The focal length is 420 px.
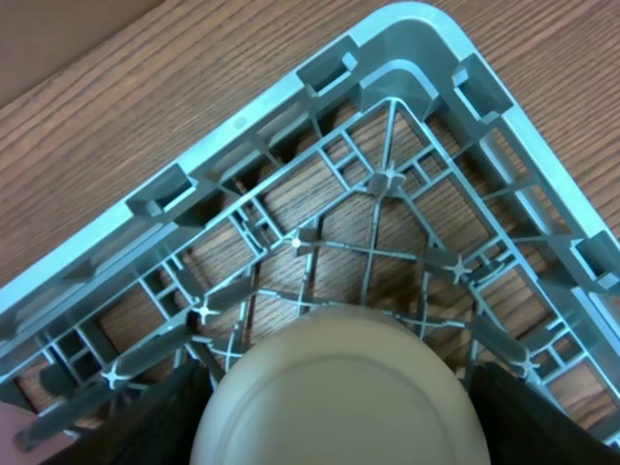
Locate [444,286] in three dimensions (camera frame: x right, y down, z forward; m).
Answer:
(0.090, 0.035, 0.272)

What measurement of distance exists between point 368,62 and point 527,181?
96 mm

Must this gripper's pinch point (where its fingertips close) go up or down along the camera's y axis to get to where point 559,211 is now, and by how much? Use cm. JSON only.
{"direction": "up", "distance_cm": 4.4}

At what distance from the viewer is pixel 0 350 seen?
9.41 inches

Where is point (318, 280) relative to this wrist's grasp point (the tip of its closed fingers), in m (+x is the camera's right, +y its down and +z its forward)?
(0.000, -0.002, 0.187)

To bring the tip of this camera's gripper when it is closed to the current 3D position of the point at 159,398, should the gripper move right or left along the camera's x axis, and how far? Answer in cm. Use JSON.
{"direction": "left", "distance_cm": 3.2}

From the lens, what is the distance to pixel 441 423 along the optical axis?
7.0cm

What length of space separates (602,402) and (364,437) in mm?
279

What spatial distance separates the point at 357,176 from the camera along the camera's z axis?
27.7 cm

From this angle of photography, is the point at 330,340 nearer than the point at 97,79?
Yes

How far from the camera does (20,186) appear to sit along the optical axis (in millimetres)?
307

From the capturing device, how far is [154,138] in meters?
0.298

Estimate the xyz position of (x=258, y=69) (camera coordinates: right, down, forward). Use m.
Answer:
(-0.035, -0.113, 0.292)

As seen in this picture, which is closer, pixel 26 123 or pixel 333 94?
pixel 333 94

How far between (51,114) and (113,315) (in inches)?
5.85

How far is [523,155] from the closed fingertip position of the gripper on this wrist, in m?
0.138

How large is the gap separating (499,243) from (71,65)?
318mm

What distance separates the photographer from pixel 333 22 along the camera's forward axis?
0.943ft

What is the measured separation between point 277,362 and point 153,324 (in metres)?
0.241

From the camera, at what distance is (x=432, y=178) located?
10.14 inches

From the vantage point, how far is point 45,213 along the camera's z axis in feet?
0.999

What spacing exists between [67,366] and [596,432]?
34.4 centimetres

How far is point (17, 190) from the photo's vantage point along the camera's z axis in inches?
12.09

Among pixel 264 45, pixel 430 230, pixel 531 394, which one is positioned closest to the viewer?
pixel 531 394

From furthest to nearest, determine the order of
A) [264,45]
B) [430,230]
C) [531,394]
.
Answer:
[264,45], [430,230], [531,394]

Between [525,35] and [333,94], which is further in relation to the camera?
[525,35]

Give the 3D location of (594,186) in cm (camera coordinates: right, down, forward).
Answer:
(19.2, -3.1, 26.7)
